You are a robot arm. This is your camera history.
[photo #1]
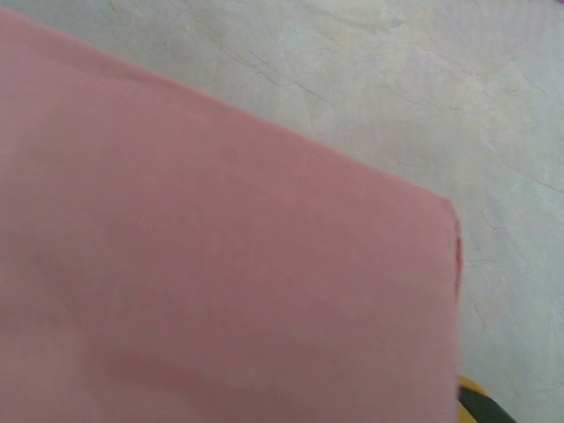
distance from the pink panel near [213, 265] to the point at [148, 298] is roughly 2 centimeters
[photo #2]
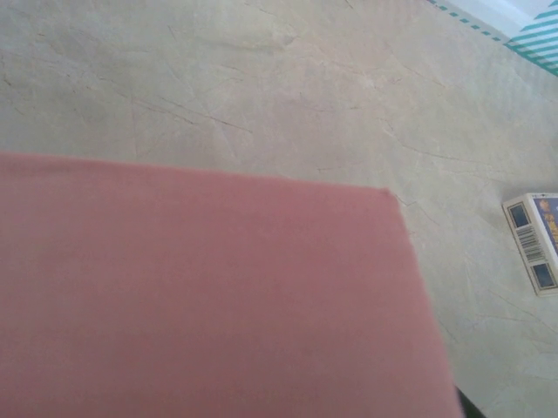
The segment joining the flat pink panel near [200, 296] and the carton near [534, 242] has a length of 20 centimeters.
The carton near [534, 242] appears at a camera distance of 20 centimeters.
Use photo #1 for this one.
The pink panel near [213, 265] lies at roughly 12 centimeters from the camera.
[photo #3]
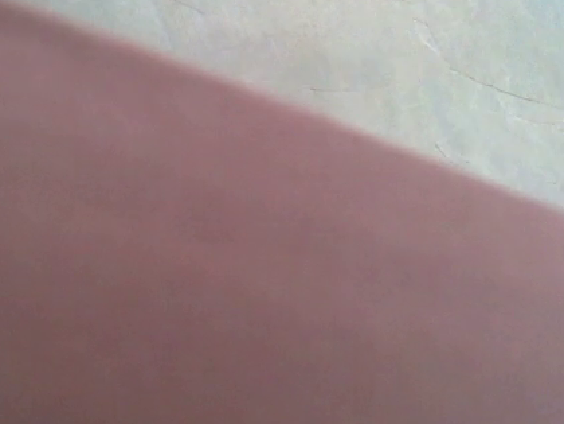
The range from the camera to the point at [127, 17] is 14 centimeters.
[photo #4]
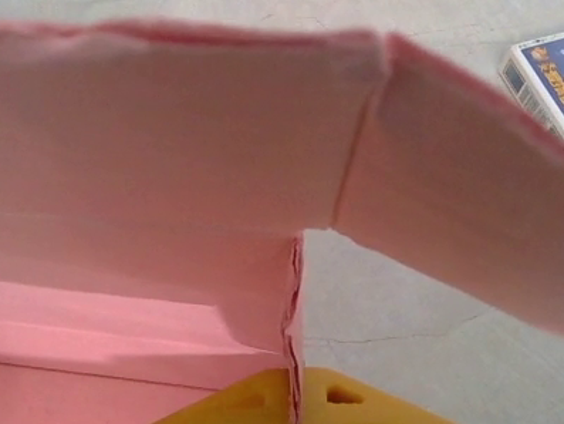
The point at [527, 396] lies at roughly 20 centimeters from the camera.
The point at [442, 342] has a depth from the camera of 21 centimeters.
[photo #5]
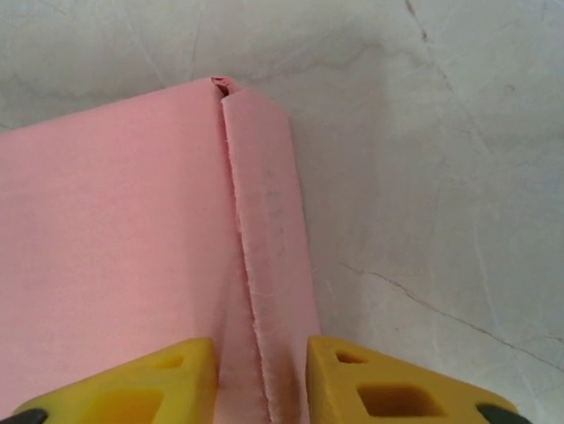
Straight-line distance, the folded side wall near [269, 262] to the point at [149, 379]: 3 centimeters.
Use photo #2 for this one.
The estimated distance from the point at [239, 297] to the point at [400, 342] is 7 centimeters.
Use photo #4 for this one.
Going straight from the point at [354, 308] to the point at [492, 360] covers 5 centimeters.
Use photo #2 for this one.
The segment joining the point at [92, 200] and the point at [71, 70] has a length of 7 centimeters.
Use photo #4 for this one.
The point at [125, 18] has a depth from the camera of 27 centimeters.
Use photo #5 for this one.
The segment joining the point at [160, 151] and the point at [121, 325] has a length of 4 centimeters.
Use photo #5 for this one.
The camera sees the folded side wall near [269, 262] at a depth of 9 centimeters.
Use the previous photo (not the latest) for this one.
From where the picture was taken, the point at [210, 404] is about 8 centimeters away.
